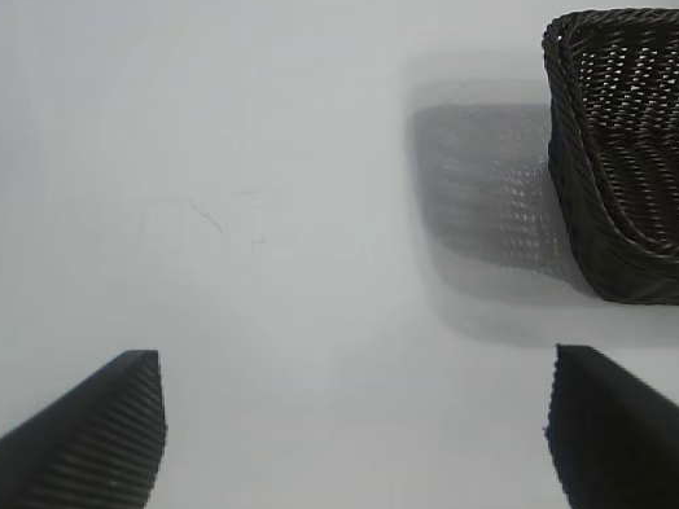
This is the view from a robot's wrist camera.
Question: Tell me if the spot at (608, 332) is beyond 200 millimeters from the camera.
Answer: Yes

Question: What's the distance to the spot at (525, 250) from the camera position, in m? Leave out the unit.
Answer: 0.432

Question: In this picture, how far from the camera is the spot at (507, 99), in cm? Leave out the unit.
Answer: 51.9

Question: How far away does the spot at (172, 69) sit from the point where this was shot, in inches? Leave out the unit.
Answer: 20.8

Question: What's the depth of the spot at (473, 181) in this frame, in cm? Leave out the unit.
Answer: 46.7

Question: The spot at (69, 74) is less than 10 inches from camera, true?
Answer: No

